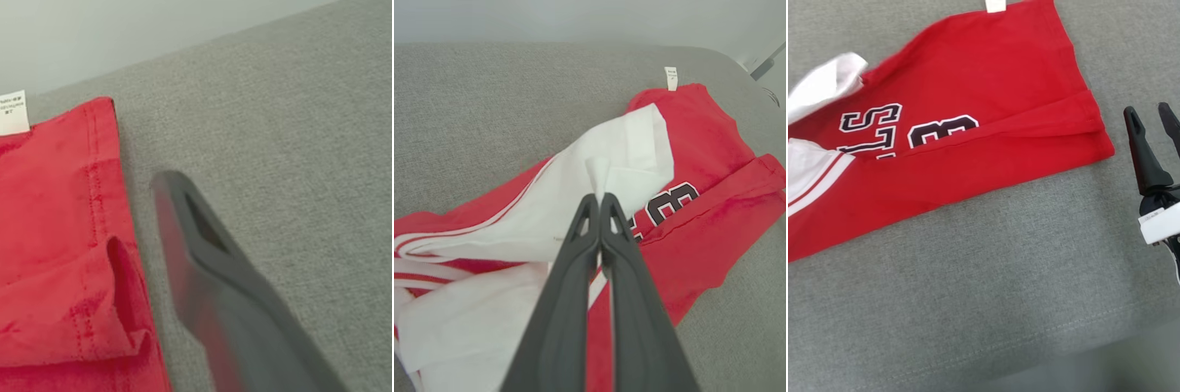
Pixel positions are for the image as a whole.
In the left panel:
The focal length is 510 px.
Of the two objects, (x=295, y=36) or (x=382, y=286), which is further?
(x=295, y=36)

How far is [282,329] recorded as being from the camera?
79mm

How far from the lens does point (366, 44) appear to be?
359mm

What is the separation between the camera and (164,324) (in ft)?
0.695

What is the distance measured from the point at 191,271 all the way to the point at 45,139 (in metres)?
0.238

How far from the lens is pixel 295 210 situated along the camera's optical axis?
250 millimetres

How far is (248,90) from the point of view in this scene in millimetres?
337

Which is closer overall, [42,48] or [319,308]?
[319,308]

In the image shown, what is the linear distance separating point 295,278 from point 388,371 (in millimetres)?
44

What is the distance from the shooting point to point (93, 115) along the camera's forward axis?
307 millimetres

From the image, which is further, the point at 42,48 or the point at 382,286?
the point at 42,48

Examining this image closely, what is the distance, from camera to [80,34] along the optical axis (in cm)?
51.4

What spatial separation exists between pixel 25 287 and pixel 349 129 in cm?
18.4

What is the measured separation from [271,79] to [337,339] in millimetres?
186

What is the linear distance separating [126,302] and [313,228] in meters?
0.090

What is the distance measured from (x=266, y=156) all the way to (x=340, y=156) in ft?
0.108

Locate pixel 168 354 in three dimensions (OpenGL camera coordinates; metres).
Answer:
(-0.011, -0.059, -0.203)

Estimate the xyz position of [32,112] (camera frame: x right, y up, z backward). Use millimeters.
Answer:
(-123, 64, -376)

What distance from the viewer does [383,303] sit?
0.695 ft

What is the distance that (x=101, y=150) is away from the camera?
0.888 ft

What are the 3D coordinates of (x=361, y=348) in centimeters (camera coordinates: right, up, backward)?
(5.3, -5.1, -20.0)
